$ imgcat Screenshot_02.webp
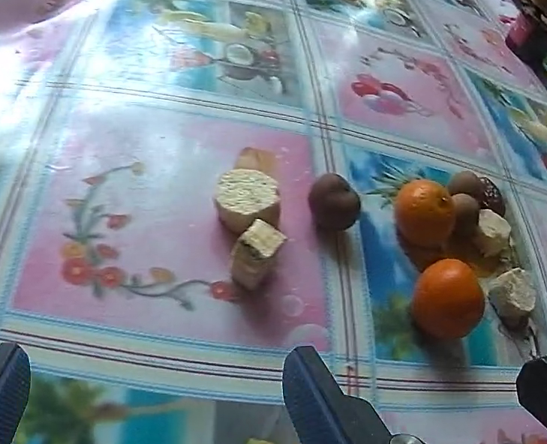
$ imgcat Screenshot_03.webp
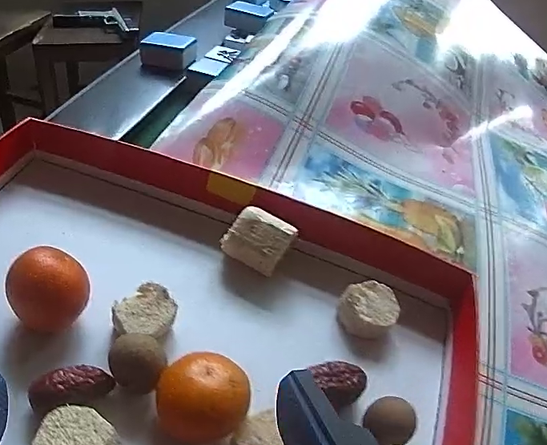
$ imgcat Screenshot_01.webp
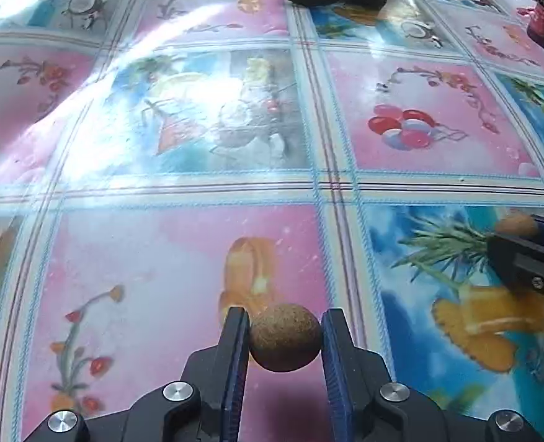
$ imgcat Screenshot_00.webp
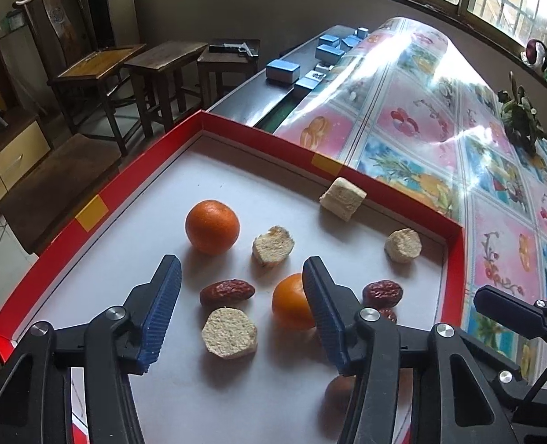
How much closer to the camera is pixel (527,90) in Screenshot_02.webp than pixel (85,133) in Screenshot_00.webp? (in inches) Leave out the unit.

32.8

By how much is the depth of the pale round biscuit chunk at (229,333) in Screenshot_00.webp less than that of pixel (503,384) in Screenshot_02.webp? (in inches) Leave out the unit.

2.7

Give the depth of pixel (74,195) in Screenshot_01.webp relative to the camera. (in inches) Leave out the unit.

7.0

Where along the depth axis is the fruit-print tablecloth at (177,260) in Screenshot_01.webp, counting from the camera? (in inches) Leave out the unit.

6.3

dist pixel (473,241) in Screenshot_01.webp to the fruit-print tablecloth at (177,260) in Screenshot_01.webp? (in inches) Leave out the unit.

5.5

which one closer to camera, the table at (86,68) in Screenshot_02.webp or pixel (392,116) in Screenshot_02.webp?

table at (86,68) in Screenshot_02.webp

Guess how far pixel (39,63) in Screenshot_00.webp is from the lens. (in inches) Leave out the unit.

35.3

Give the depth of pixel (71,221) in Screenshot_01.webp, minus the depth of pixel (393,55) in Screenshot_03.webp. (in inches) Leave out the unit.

-9.9

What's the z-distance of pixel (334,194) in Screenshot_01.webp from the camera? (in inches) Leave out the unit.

7.2

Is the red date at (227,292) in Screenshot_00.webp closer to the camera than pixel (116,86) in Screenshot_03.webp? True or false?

true

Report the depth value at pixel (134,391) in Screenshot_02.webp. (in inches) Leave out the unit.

5.8

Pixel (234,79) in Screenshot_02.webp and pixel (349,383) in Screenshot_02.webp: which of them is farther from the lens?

pixel (234,79) in Screenshot_02.webp

